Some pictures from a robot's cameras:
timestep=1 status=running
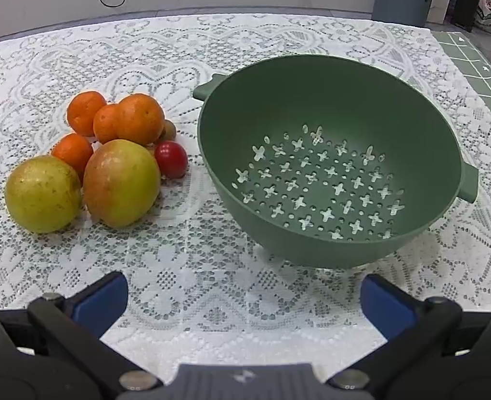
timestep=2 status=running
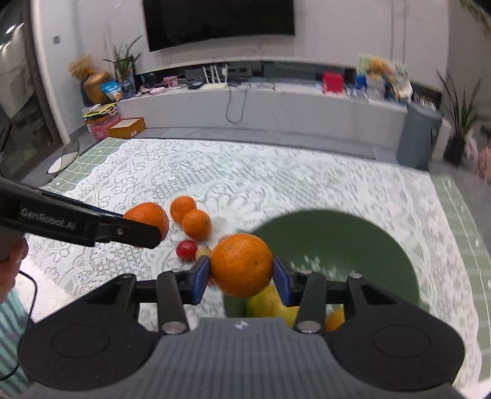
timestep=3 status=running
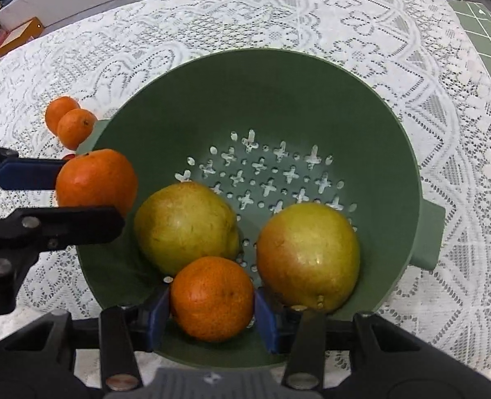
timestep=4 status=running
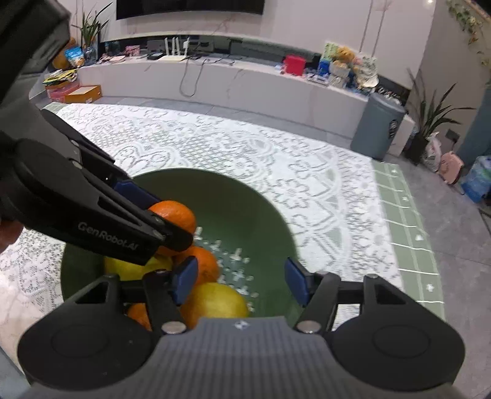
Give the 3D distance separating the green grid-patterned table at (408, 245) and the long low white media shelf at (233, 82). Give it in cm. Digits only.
140.7
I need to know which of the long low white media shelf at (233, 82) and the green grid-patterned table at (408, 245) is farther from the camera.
long low white media shelf
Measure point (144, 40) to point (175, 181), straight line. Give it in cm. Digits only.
199.8
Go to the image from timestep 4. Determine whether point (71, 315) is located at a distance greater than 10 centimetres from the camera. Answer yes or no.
no
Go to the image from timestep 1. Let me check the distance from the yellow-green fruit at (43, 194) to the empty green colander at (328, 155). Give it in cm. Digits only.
25.5
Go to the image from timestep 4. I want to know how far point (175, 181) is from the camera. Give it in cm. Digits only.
23.3
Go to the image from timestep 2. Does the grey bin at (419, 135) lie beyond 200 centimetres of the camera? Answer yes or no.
no
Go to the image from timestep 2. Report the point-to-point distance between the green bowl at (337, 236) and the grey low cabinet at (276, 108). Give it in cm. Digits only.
137.5
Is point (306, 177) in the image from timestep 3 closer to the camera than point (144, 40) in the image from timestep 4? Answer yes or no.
yes
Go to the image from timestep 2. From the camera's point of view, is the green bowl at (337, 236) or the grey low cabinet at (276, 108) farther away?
grey low cabinet
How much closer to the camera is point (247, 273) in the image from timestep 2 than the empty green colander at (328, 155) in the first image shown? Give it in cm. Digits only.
20.8
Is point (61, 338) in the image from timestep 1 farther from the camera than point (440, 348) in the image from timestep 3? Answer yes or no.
no
